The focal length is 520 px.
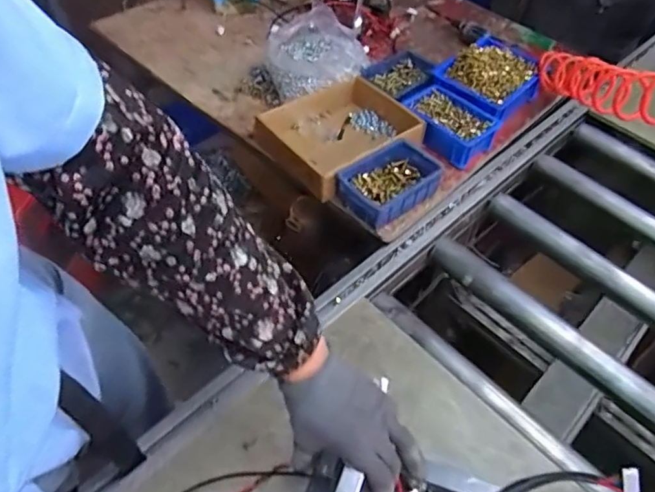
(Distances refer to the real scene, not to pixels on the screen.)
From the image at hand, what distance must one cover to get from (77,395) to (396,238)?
451mm

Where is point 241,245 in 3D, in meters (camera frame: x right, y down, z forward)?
(-0.066, -0.002, 0.416)

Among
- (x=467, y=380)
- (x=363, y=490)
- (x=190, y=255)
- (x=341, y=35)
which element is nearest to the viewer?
(x=190, y=255)

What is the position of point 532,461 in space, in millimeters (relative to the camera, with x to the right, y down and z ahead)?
(226, 235, 575)

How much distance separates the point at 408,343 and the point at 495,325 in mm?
418

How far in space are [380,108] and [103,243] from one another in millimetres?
612

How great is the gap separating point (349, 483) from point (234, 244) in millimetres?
231

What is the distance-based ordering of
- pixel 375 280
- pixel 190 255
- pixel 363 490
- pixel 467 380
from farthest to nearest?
pixel 375 280 > pixel 467 380 > pixel 363 490 > pixel 190 255

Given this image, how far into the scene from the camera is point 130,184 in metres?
0.36

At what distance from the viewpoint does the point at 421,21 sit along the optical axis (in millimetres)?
1151

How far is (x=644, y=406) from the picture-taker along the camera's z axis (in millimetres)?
650

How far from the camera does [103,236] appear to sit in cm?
37.8

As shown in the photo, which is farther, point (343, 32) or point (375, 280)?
point (343, 32)

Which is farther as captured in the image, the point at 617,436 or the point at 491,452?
the point at 617,436

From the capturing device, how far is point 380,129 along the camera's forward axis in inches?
35.24

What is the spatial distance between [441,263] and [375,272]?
12.3 centimetres

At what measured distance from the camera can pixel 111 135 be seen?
0.33 m

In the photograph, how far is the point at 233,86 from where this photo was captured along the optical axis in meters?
0.96

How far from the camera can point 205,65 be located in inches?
39.35

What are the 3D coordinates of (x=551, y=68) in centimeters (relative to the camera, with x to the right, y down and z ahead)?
(40.7, -32.2, 89.8)

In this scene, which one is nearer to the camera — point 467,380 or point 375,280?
point 467,380

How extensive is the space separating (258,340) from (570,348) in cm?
46.5

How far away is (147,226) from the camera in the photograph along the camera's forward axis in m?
0.38
